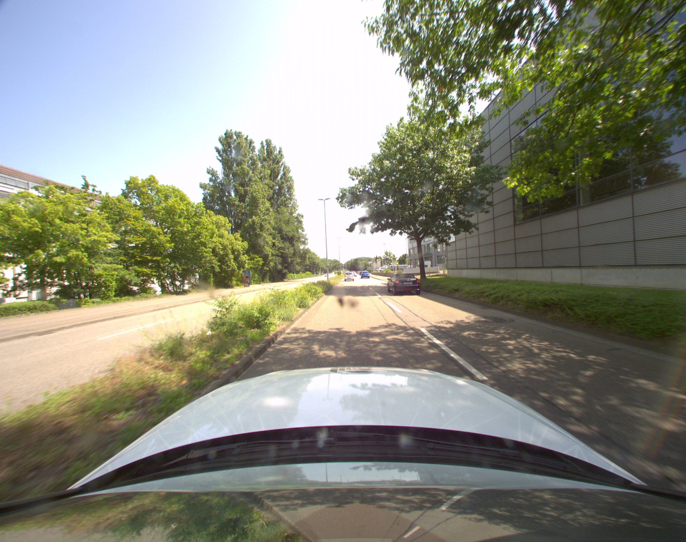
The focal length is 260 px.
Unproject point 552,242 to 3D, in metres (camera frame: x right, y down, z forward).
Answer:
(13.13, -1.71, 16.45)

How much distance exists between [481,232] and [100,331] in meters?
27.6

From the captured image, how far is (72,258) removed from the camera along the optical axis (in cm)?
1422

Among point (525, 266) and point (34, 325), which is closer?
point (34, 325)

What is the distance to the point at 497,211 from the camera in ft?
73.5

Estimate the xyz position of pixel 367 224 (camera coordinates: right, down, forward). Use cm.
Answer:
(165, -370, 2140)

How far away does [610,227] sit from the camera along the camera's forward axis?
12.9 meters

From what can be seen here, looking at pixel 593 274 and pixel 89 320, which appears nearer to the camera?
pixel 89 320

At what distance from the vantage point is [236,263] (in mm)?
33607

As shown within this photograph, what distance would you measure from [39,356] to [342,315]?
24.6ft

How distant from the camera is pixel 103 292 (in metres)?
17.1

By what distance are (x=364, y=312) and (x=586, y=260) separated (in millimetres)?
13695

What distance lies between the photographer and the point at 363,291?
1972cm

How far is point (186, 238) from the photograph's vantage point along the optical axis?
85.7ft

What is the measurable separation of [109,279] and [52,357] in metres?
15.1

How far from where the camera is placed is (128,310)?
544 inches

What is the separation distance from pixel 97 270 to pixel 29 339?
11.2m

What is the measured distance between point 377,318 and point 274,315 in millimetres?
3348

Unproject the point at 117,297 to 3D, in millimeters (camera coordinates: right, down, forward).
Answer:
(-16860, 2006, 18784)

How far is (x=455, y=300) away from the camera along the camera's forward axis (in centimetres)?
1244

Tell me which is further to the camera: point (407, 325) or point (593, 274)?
point (593, 274)

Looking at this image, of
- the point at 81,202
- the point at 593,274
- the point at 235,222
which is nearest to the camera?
the point at 593,274

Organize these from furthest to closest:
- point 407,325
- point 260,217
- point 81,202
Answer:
point 260,217 → point 81,202 → point 407,325
